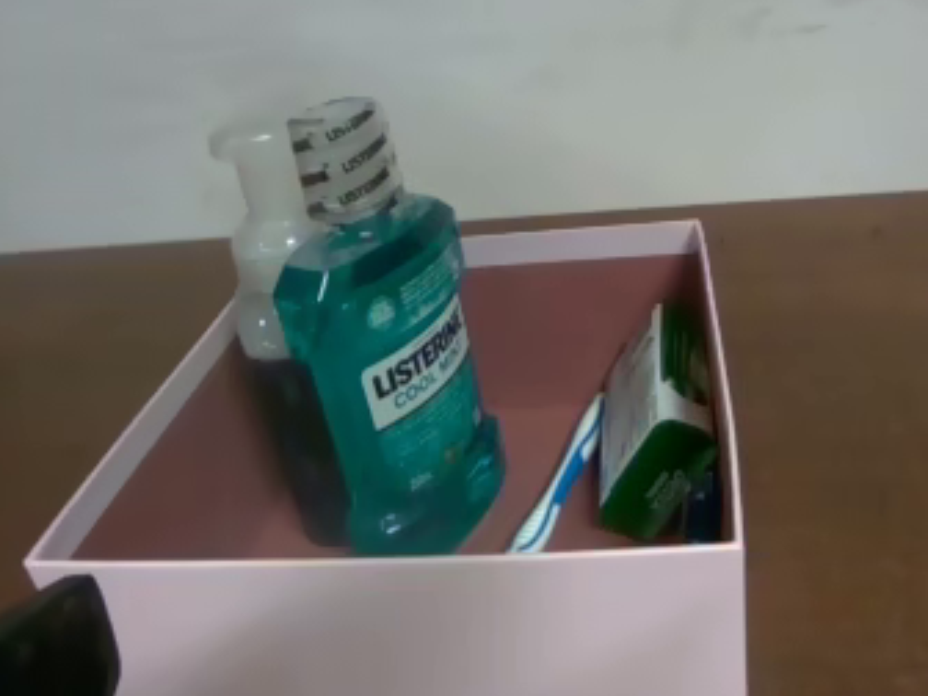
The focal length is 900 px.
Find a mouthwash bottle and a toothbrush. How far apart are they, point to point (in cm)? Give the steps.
Mouthwash bottle: at (368, 302), depth ~ 28.9 cm
Toothbrush: at (539, 528), depth ~ 35.0 cm
Offset in the image plane ~ 10.4 cm
Depth offset = 35.0 - 28.9 = 6.1 cm
Total distance = sqrt(offset in the image plane**2 + depth offset**2) = sqrt(10.4**2 + 6.1**2) = 12.1 cm
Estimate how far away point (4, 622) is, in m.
0.080
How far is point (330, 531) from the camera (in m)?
0.346
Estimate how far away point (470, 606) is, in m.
0.227
